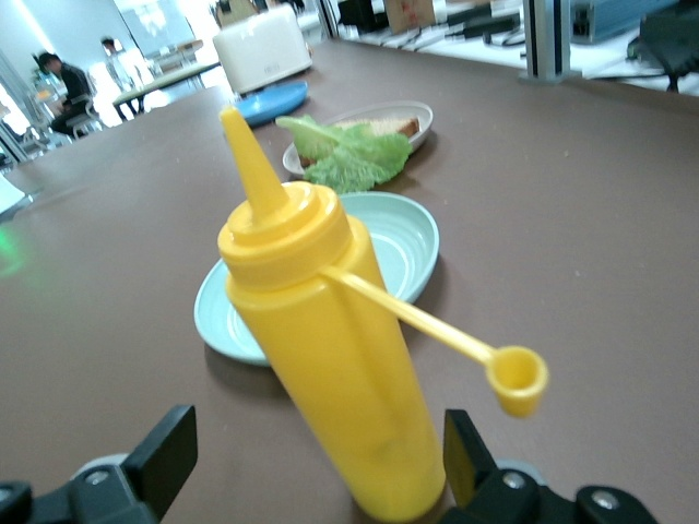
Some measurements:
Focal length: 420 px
(1) Determine how far the end effector tips are from the bottle near (x=328, y=370). Use metres.
Solution: 0.049
